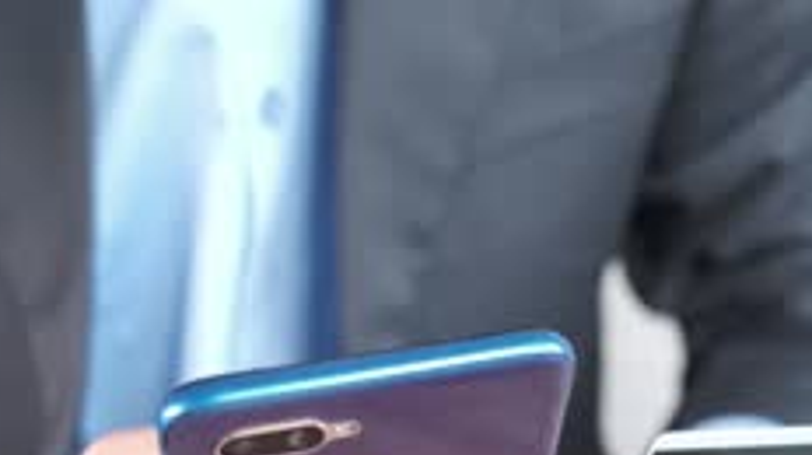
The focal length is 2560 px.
In the comparison between pixel 1,113 and the dual camera module at pixel 281,442, the closer to the camera is the dual camera module at pixel 281,442.
As far as I can tell, the smartphone at pixel 365,449 is 0.491 m from the camera.
Looking through the camera, pixel 183,197 is about 0.761 m away.
From the viewpoint of this photo, pixel 166,197 is 0.760 m away.
From where the picture was taken, pixel 50,54 is about 0.683 m away.
